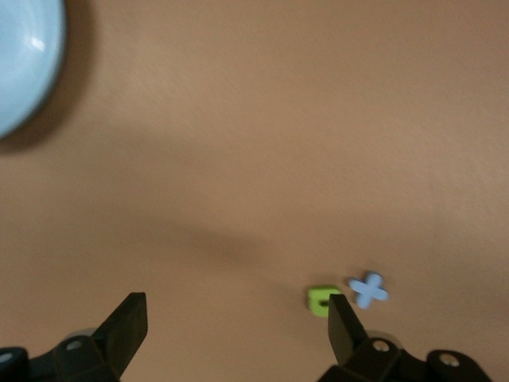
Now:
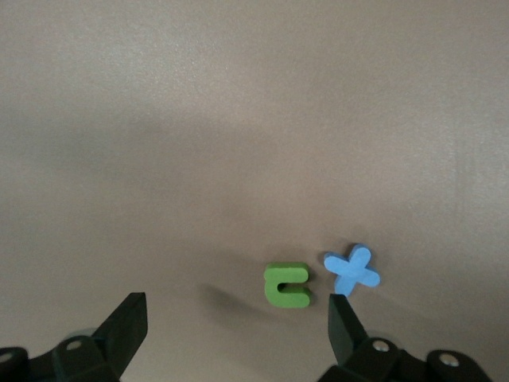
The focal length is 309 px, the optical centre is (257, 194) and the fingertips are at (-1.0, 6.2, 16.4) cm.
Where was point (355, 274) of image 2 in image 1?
[370, 292]
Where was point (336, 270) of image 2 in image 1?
[358, 290]
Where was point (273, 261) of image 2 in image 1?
[312, 285]
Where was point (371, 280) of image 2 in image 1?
[383, 296]
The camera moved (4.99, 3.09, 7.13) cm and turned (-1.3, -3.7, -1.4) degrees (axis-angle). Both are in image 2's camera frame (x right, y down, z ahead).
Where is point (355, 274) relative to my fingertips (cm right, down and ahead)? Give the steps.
Same point in image 1: (370, 292)
Lens distortion: small
Corrected for the turn = (370, 292) rotated by (1.3, 3.7, 1.4) degrees = (390, 290)
Parallax in x = 390 - 355 = 35 px
Pixels from centre = 390 - 257 = 133 px
Depth = (focal length * move right - pixels from centre * move ahead) / parallax = (309 * 4.99 - 133 * 7.13) / 35 = (1541.91 - 948.29) / 35 = 593.62 / 35 = 17.0 cm
Right of the camera = (x - centre x) * depth / focal length = (355 - 257) * 17.0 / 309 = 5.4 cm
Down from the camera = (y - centre y) * depth / focal length = (274 - 194) * 17.0 / 309 = 4.4 cm
Offset = (right, down, depth) - fingertips = (5.4, 4.4, 17.0) - (-1.0, 6.2, 16.4) = (6.4, -1.8, 0.6) cm
Would the fingertips close on that exact spot? no
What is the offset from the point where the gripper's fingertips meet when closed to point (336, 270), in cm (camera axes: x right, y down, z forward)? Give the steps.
Same point in image 1: (358, 290)
Lens distortion: small
Corrected for the turn = (358, 290) rotated by (1.3, 3.7, 1.4) degrees = (377, 287)
Parallax in x = 377 - 336 = 41 px
Pixels from centre = 377 - 257 = 120 px
Depth = (focal length * move right - pixels from centre * move ahead) / parallax = (309 * 4.99 - 120 * 7.13) / 41 = (1541.91 - 855.6) / 41 = 686.31 / 41 = 16.7 cm
Right of the camera = (x - centre x) * depth / focal length = (336 - 257) * 16.7 / 309 = 4.3 cm
Down from the camera = (y - centre y) * depth / focal length = (270 - 194) * 16.7 / 309 = 4.1 cm
Offset = (right, down, depth) - fingertips = (4.3, 4.1, 16.7) - (-1.0, 6.2, 16.4) = (5.3, -2.1, 0.3) cm
Would the fingertips close on that exact spot? no
